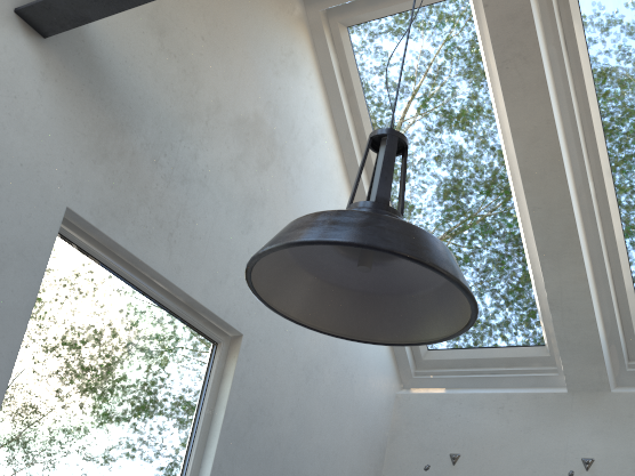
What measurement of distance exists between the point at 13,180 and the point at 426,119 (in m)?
2.06

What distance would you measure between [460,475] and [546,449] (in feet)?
1.28

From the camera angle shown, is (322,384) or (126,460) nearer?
(126,460)

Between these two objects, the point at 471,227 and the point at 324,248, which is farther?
the point at 471,227

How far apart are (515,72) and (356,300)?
2.22m

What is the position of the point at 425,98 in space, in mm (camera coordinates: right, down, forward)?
(464, -596, 4416)

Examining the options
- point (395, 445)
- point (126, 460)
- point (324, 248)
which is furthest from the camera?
point (395, 445)

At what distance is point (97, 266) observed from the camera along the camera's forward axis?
332 centimetres

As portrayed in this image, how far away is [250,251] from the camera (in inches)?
155

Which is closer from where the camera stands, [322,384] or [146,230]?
[146,230]

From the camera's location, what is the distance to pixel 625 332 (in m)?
4.26

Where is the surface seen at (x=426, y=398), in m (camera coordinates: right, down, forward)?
(0.49, 0.75, 4.66)

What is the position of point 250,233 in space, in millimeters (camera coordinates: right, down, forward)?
(-265, -17, 3938)

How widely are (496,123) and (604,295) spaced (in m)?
0.83

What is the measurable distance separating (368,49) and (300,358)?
1.40 metres

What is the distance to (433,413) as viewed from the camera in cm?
460

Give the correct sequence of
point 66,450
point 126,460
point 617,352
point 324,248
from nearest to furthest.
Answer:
point 324,248 < point 66,450 < point 126,460 < point 617,352

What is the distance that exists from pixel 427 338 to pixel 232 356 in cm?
192

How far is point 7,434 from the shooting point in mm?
2918

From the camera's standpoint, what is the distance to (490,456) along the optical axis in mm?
4348

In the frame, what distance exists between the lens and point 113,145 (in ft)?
11.0

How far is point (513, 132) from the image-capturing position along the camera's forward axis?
4.08 m

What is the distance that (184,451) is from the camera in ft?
11.7
